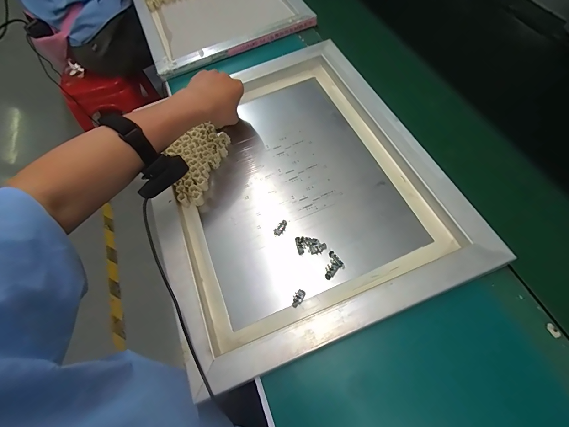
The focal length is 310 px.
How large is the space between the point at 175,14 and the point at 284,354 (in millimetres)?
911

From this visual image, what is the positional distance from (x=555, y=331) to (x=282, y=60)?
1.974ft

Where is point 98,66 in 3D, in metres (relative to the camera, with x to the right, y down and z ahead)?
(-0.690, -0.542, 1.138)

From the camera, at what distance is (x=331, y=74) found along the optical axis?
1.948 feet

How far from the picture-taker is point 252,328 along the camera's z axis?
1.288ft

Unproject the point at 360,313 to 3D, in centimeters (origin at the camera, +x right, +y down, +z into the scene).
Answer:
(9.0, 11.8, 36.3)

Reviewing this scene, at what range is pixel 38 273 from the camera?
260 millimetres

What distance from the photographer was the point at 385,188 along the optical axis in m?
0.47

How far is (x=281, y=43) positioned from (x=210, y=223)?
462 mm

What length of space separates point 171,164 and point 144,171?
1.47 inches

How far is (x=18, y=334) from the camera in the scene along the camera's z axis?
23.3cm

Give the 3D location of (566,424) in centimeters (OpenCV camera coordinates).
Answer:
(31.3, 23.4, 34.0)

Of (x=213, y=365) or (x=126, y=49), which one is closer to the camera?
(x=213, y=365)

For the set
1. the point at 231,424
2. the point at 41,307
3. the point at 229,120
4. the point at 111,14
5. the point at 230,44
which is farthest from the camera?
the point at 111,14

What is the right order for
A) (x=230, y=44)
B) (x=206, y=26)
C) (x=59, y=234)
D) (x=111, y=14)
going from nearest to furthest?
(x=59, y=234), (x=230, y=44), (x=206, y=26), (x=111, y=14)

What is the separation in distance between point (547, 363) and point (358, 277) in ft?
0.76

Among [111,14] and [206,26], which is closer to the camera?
[206,26]

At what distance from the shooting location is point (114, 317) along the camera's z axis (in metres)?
1.14

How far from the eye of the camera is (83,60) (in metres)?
1.12

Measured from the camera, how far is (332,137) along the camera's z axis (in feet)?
1.74

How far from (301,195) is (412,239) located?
0.568ft

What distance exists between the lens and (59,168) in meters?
0.33

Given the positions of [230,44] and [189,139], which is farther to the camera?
[230,44]
